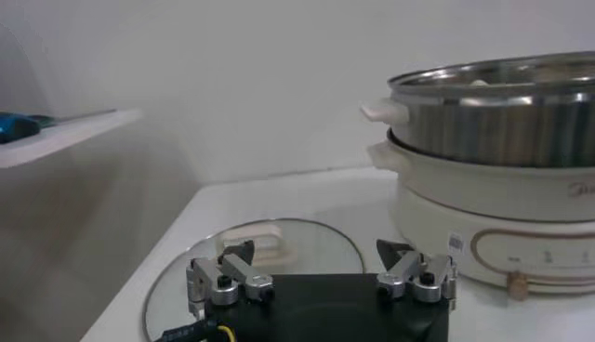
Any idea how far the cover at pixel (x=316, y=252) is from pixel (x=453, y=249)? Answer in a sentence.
The real-world distance between the cover at pixel (x=316, y=252) and pixel (x=453, y=249) is approximately 178 mm.
